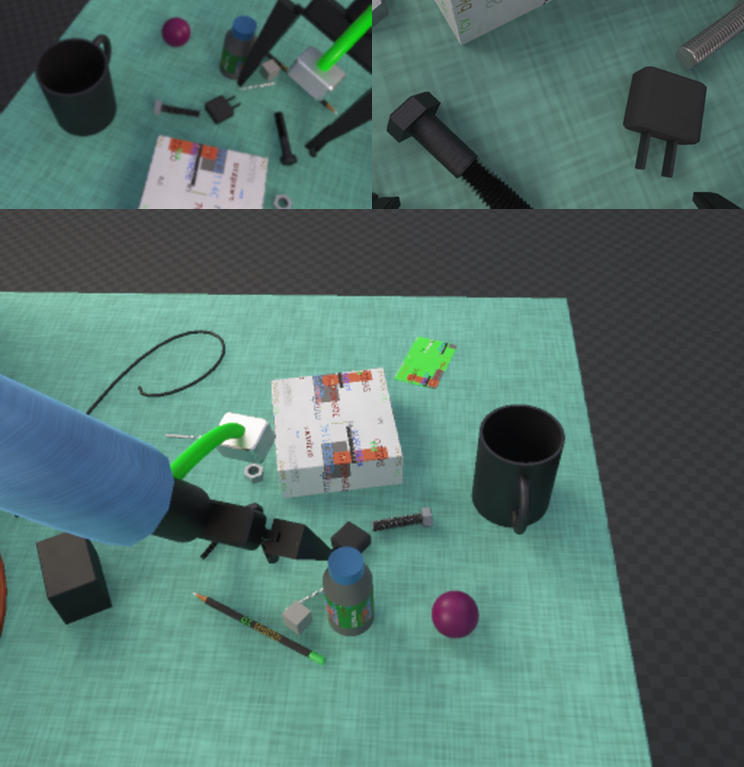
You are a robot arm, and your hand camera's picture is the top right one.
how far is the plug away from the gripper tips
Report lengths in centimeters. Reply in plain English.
I'd put it at 6.2 cm.

